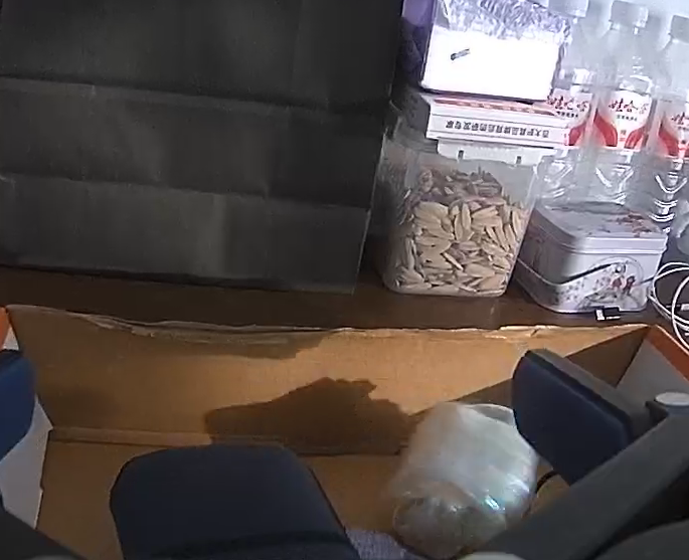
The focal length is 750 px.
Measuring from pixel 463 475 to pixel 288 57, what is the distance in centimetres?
28.6

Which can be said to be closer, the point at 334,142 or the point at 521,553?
the point at 521,553

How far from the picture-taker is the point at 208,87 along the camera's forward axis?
0.457 meters

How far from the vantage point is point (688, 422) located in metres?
0.095

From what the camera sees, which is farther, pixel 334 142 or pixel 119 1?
pixel 334 142

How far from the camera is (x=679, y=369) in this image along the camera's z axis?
35.7 centimetres

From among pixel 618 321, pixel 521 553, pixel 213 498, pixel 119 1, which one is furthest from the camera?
pixel 618 321

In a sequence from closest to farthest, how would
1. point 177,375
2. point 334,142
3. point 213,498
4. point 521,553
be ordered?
point 521,553, point 213,498, point 177,375, point 334,142

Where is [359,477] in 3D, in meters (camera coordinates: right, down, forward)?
(0.008, 0.095, 0.352)

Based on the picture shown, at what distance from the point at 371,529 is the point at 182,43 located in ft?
1.004

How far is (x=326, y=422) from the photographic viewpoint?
360 millimetres

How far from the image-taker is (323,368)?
344 millimetres

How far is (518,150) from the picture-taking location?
0.484m

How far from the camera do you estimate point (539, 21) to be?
45.3 cm

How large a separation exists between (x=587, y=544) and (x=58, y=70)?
445 mm

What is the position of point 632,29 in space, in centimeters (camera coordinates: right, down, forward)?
(24.9, -20.4, 58.0)

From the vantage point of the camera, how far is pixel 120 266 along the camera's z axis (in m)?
0.489

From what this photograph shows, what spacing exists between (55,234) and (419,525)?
1.028 ft

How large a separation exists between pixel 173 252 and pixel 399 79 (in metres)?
0.188

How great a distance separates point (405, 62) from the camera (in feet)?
1.524

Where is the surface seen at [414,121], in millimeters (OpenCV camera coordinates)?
(44, -97, 457)

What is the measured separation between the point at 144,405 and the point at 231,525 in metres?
0.130

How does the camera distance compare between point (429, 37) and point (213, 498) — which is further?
point (429, 37)
